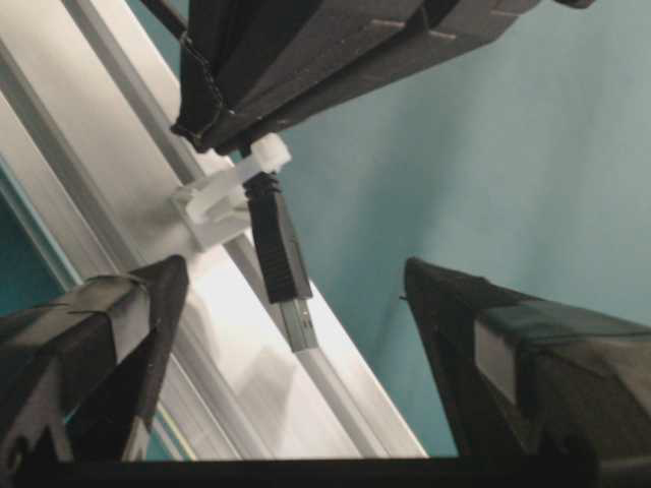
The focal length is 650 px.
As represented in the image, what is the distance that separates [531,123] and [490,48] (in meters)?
0.04

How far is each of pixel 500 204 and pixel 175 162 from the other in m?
0.14

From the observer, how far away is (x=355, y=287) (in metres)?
0.23

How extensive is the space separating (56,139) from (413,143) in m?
0.14

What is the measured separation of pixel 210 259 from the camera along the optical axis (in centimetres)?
18.2

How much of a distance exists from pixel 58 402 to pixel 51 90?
4.58 inches

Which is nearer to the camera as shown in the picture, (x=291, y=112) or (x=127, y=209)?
(x=291, y=112)

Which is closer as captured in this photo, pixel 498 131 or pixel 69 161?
pixel 69 161

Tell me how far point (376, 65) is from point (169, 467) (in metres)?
0.09

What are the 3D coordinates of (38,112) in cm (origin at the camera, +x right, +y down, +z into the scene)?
(-7.5, -3.5, 17.5)

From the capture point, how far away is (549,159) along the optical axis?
288 mm

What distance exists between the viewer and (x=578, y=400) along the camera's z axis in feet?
0.26

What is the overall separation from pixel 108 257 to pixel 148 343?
4.3 cm

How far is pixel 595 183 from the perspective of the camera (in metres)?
0.30

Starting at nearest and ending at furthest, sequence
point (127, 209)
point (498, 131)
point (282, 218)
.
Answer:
point (282, 218)
point (127, 209)
point (498, 131)

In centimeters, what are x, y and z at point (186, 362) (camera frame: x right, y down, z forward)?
(-3.4, 3.3, 17.3)

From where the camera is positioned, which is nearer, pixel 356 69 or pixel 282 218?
pixel 356 69

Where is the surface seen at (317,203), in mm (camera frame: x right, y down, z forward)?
(2, -13, 233)

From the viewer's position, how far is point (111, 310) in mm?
110

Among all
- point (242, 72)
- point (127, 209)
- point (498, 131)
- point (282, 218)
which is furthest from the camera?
point (498, 131)

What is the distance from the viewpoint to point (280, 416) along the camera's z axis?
0.583ft

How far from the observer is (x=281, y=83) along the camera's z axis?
13.1 cm

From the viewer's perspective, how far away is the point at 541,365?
87mm
